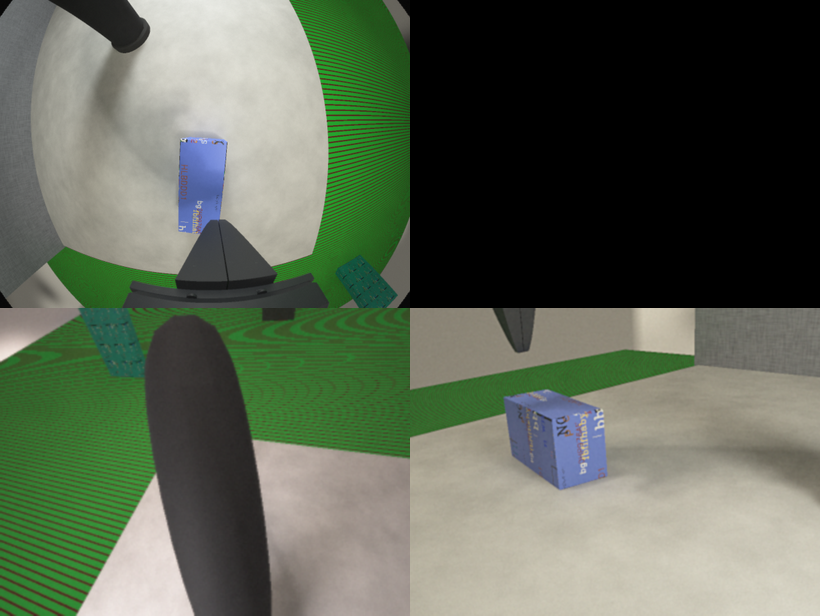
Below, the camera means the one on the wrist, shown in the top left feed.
Input: Please verify whether the lens is less than 3.1 inches from the box located at [200, 181]. (Y/N)
Output: N.
Input: between the spot at pixel [202, 104] and the spot at pixel [114, 238] which is further from camera
Output: The spot at pixel [114, 238] is further.
Input: Does the spot at pixel [239, 69] or the spot at pixel [120, 185] sit farther from the camera?
Output: The spot at pixel [120, 185] is deeper.
